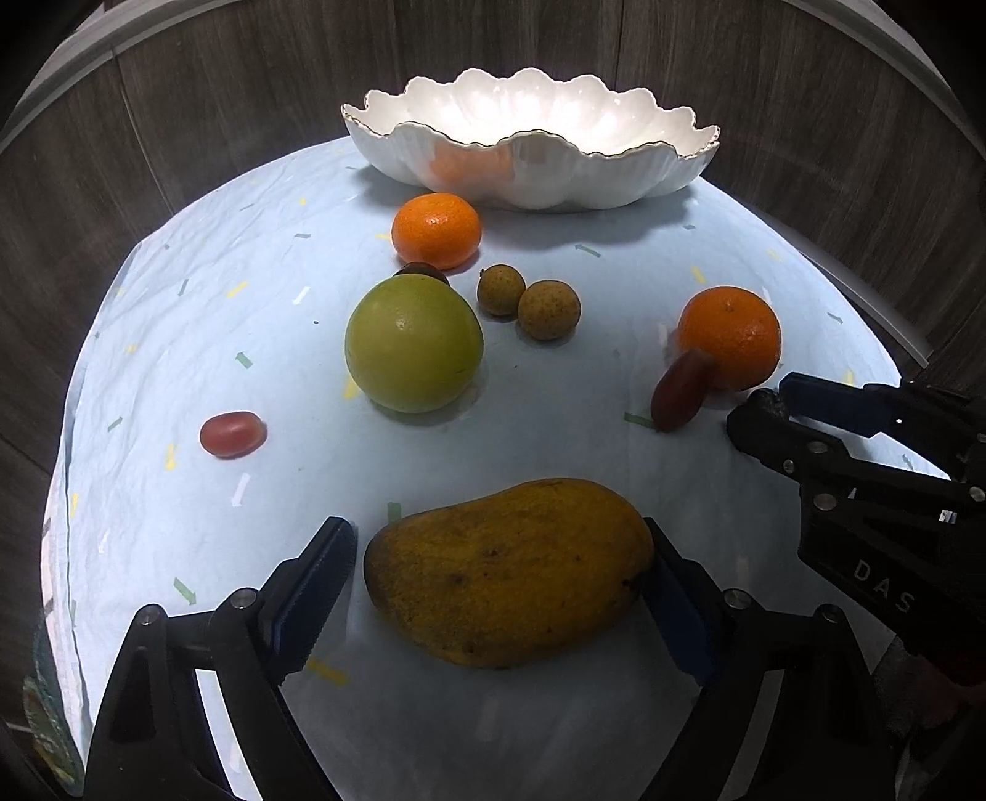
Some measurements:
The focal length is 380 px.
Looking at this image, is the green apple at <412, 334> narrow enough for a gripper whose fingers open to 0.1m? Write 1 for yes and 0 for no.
1

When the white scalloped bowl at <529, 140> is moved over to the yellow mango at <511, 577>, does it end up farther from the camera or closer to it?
closer

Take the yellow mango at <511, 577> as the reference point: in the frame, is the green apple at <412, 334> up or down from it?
up

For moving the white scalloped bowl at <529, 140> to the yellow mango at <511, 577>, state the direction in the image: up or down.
down

